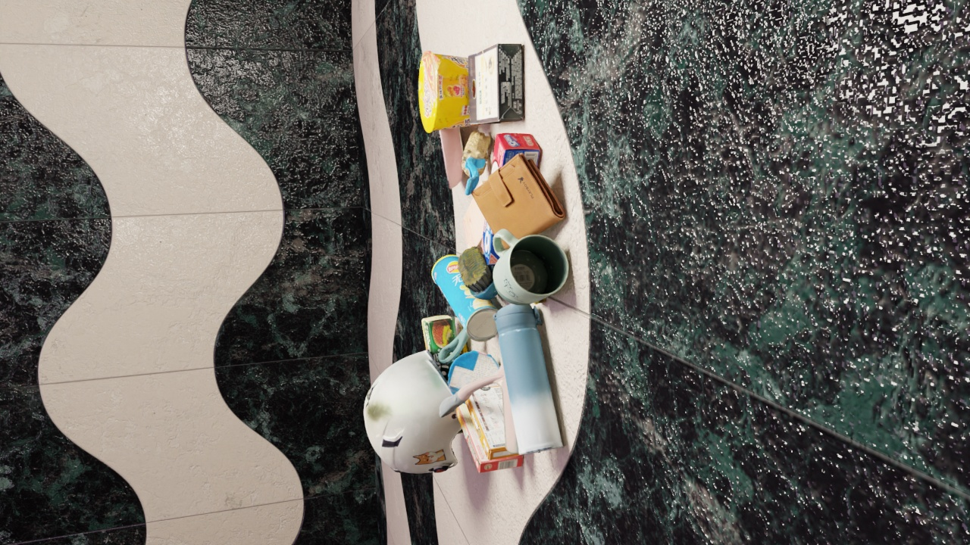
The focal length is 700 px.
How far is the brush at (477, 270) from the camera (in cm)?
121.8
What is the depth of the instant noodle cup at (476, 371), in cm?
129.6
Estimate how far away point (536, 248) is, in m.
0.919
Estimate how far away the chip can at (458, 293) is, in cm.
128.1
